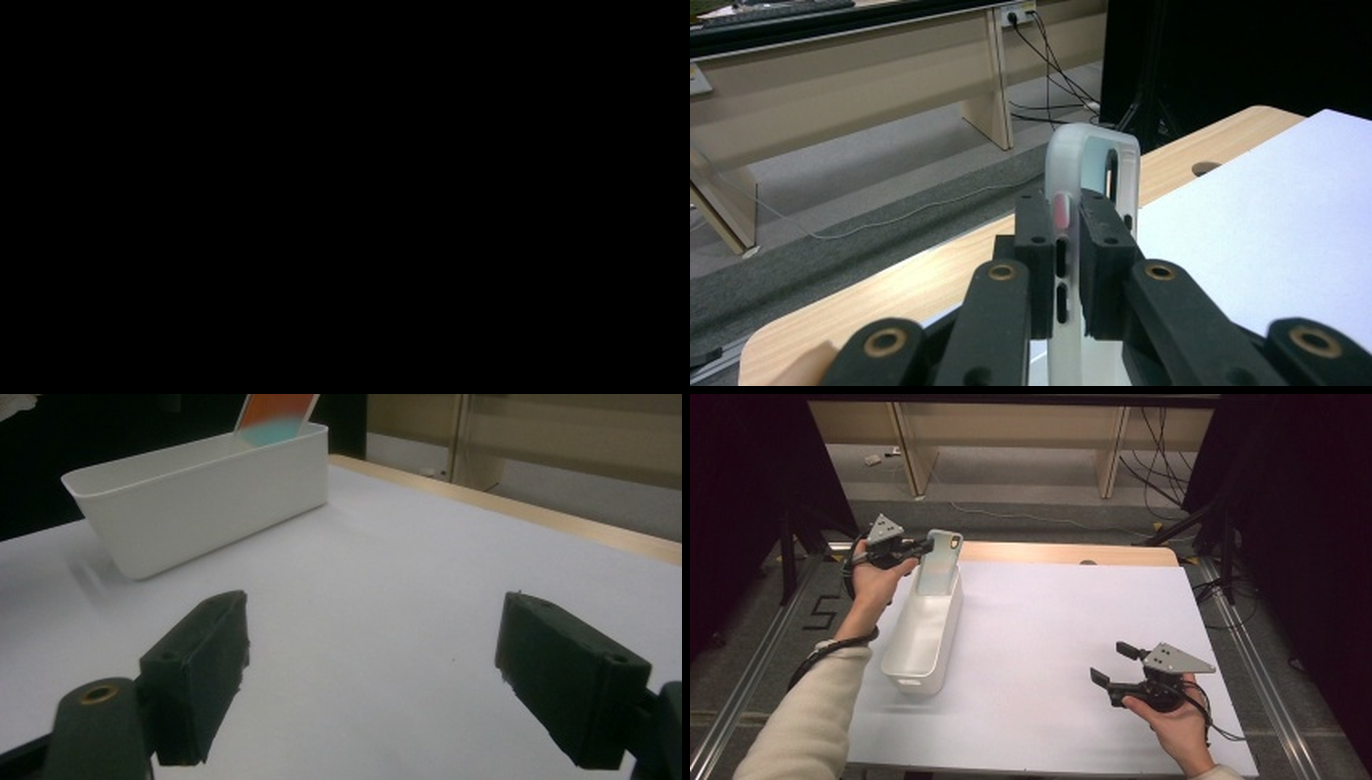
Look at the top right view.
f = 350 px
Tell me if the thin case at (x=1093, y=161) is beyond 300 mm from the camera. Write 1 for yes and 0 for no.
0
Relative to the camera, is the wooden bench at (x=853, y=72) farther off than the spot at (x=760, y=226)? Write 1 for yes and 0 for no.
0
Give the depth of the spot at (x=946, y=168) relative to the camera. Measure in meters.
About 1.737 m from the camera.
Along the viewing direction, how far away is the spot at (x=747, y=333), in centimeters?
Depth: 108.1 cm.
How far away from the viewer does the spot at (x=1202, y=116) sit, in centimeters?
It's about 130.1 cm away.
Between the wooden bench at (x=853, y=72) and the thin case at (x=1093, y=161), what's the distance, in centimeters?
Close to 142.0 cm.
